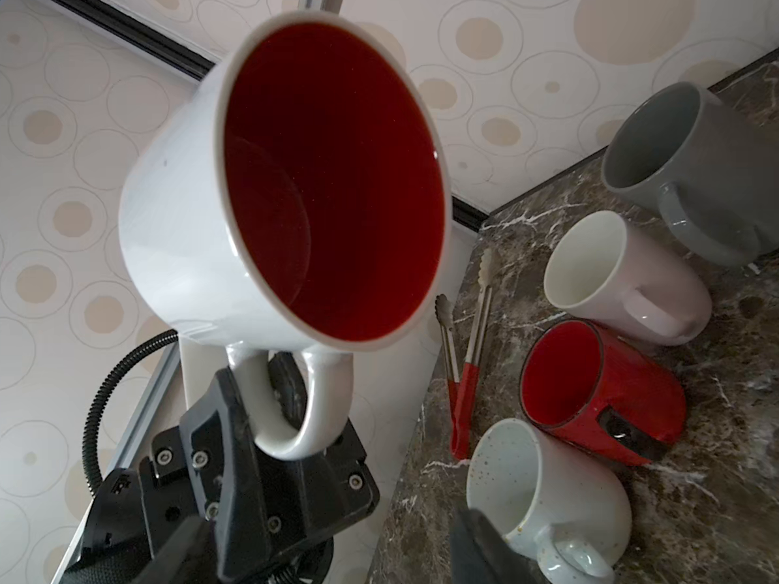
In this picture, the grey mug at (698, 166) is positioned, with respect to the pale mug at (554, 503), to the right.
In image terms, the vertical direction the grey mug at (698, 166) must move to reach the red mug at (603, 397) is down.
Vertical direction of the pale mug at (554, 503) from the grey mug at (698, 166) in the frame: down
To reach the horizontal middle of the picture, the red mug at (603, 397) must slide left.
